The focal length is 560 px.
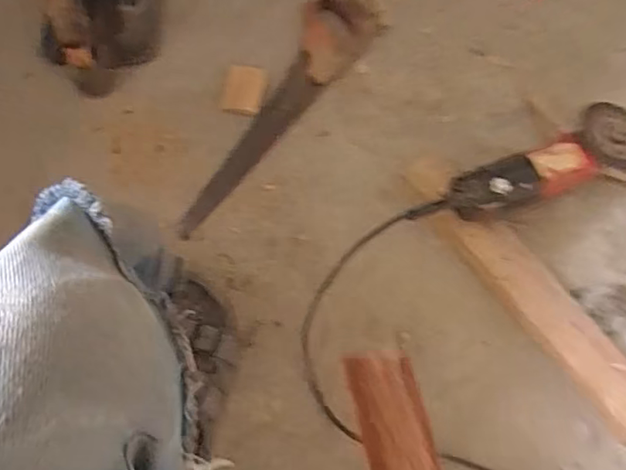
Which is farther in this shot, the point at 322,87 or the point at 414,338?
the point at 322,87

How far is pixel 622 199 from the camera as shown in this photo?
0.76 meters

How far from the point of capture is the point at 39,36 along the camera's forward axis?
808mm

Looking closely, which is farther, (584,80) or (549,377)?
(584,80)

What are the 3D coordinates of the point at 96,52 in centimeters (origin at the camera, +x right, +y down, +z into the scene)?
(-30.0, -25.2, 76.8)

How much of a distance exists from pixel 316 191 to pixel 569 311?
34.7cm

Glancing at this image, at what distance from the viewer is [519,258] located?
0.69 meters

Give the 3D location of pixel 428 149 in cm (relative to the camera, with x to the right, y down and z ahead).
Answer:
(16.1, -12.0, 78.4)

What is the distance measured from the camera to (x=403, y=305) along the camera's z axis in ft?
2.35

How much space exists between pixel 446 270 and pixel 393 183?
0.14 m

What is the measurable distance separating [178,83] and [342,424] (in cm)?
52.4

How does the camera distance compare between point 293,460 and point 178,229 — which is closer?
point 293,460

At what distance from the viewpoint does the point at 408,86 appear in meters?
0.81

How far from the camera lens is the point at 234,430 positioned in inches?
26.34

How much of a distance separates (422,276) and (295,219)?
0.595 ft

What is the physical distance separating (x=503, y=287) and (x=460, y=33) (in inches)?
15.85

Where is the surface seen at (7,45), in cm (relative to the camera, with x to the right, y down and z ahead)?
(-45.3, -28.1, 82.0)

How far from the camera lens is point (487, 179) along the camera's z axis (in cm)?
65.7

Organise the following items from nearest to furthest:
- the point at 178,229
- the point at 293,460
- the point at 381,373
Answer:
1. the point at 381,373
2. the point at 293,460
3. the point at 178,229

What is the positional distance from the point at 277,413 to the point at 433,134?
428mm

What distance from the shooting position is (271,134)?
0.79 meters

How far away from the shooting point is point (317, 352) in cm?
70.4

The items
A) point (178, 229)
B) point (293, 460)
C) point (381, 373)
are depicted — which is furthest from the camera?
point (178, 229)
